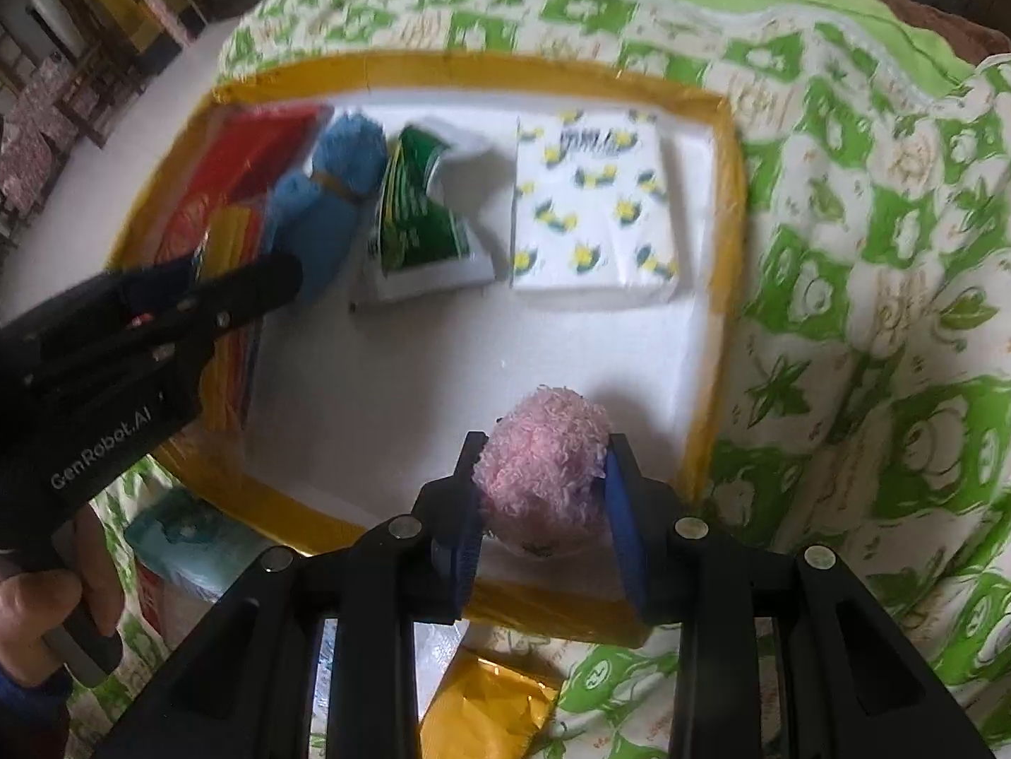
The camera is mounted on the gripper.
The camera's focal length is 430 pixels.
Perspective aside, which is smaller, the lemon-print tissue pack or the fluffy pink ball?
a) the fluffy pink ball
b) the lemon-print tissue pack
a)
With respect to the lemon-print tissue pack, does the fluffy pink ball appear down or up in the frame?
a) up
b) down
b)
